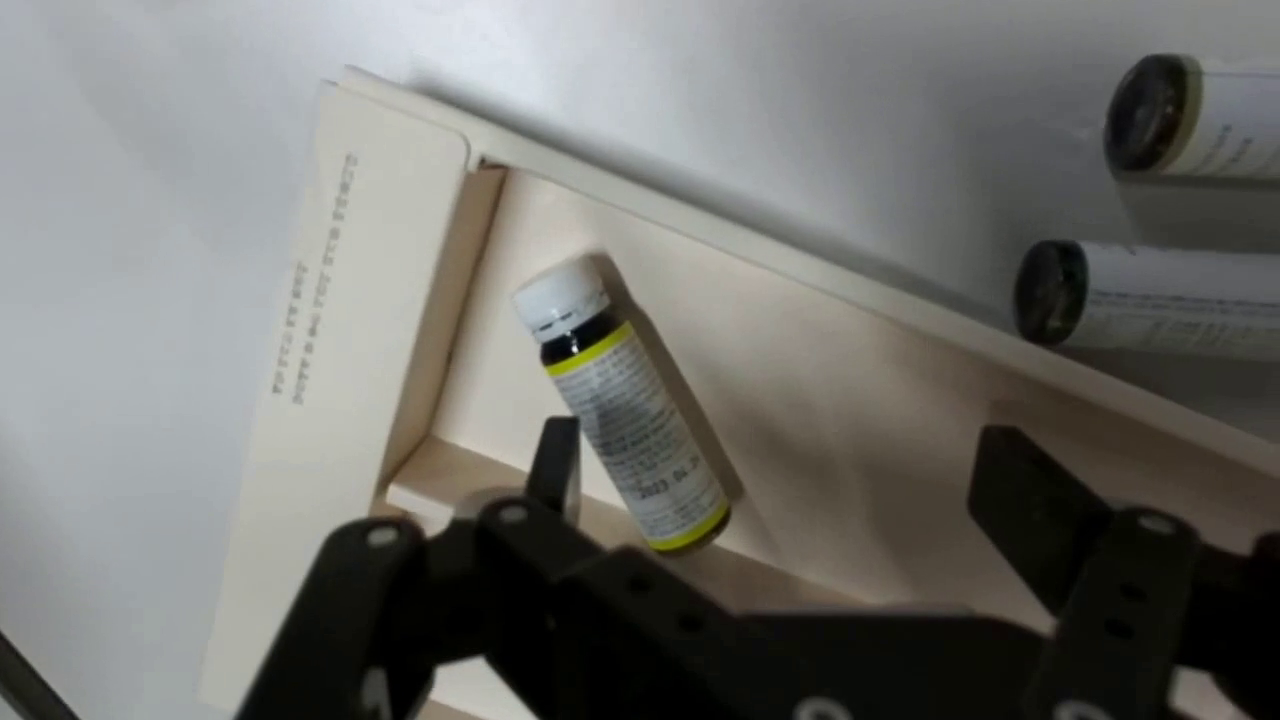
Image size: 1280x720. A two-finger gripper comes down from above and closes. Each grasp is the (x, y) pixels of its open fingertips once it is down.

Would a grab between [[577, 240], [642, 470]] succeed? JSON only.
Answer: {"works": false, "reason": "finger_hits_object"}

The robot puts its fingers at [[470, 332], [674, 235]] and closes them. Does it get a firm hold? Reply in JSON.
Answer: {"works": false, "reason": "blocked"}

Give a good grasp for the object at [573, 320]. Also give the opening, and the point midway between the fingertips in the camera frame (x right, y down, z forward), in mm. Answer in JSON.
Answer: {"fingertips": [[558, 431], [708, 361]], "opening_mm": 45, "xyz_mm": [-3, 9, 193]}

